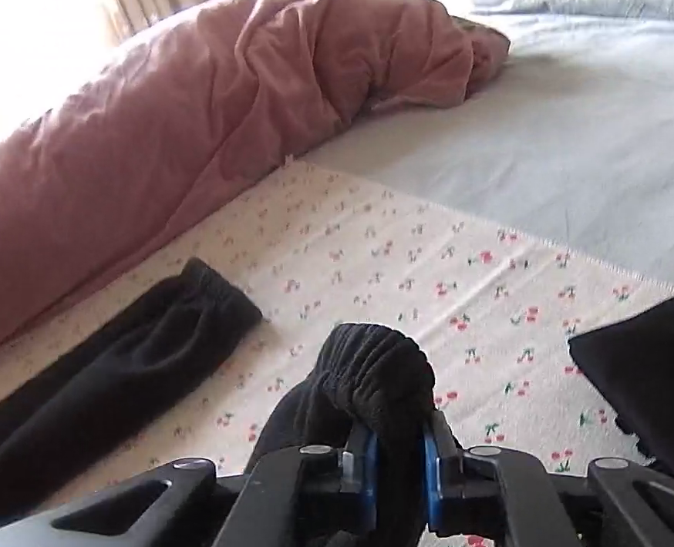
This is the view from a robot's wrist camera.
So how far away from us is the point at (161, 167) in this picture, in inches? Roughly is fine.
The depth is 25 inches.
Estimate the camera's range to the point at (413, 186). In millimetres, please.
521 millimetres, roughly.
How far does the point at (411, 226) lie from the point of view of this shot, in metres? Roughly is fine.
Roughly 0.46 metres from the viewpoint.
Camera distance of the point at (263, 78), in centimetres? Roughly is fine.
66 centimetres or so.
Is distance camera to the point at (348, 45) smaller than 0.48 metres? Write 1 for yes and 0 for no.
0
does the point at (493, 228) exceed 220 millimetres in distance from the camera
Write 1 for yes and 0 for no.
1
